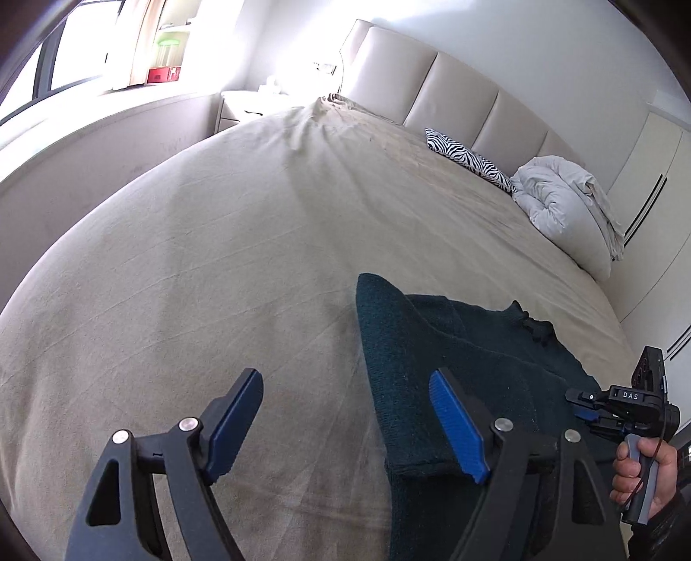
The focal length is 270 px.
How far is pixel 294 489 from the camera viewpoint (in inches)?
4.74

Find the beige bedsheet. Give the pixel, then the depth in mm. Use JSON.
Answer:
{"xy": [216, 259], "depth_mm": 206}

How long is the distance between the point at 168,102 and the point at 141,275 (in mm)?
1280

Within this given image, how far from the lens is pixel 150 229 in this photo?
197mm

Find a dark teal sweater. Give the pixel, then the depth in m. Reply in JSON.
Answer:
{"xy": [454, 345], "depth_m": 0.224}

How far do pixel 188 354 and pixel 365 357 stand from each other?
0.120 metres

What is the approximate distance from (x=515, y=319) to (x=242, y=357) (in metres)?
0.339

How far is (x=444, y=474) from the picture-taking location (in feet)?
0.446

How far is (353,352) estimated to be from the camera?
0.199 metres

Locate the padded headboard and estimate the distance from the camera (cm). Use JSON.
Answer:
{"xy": [431, 90], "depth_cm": 121.7}

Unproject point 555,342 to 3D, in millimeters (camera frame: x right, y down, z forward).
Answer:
(342, 68, 333)

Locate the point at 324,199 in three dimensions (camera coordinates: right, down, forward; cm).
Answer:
(-2.8, -13.4, 33.6)

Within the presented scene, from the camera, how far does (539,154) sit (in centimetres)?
127.7

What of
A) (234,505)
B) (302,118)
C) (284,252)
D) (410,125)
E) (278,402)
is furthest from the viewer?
(410,125)

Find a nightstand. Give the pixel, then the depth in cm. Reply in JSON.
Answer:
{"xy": [254, 105], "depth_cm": 121.0}

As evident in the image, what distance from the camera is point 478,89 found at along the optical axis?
1140 mm

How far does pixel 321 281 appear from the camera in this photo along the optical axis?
0.234 metres

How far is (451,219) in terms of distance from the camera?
48.7 cm

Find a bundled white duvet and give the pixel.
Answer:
[569, 207]

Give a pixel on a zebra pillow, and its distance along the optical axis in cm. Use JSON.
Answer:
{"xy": [467, 157], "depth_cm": 120.8}

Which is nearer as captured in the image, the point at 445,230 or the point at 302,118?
the point at 445,230

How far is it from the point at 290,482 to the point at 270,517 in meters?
0.025

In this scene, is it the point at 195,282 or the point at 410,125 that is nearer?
the point at 195,282
